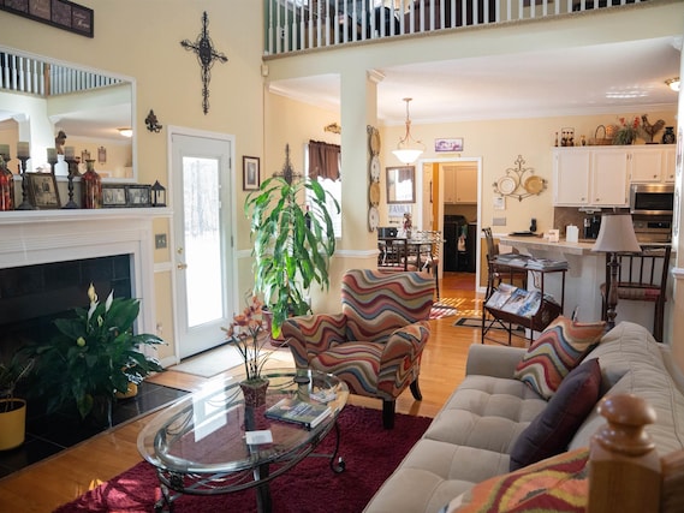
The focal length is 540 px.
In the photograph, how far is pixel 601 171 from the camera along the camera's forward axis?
7394mm

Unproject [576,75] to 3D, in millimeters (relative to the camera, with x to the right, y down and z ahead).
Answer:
(2385, -1848, 5596)

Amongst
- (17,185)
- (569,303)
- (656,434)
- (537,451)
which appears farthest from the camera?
(569,303)

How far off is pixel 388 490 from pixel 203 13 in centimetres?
467

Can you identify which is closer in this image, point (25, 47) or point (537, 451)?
point (537, 451)

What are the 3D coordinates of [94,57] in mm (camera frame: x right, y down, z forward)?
(-1851, -1491, 4004)

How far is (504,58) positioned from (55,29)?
368cm

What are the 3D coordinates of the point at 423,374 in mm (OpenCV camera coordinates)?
(678, 980, 4532)

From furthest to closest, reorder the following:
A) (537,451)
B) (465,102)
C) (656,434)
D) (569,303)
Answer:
(465,102) → (569,303) → (537,451) → (656,434)

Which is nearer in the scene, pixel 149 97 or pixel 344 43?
pixel 149 97

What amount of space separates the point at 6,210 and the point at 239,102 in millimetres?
2852

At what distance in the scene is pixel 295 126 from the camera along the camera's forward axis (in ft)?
22.2

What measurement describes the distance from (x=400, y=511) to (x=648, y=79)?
19.0 feet

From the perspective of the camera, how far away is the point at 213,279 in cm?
535

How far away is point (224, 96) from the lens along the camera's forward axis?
17.6 feet

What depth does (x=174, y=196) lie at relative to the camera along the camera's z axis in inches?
190

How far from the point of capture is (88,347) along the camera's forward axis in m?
3.43

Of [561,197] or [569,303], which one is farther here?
[561,197]

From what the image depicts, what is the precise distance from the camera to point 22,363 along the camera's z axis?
3.57 m

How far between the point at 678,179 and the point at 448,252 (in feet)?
21.5

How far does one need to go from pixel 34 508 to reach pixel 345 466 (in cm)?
154

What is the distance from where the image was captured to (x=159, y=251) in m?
4.68

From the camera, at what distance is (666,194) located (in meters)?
7.07
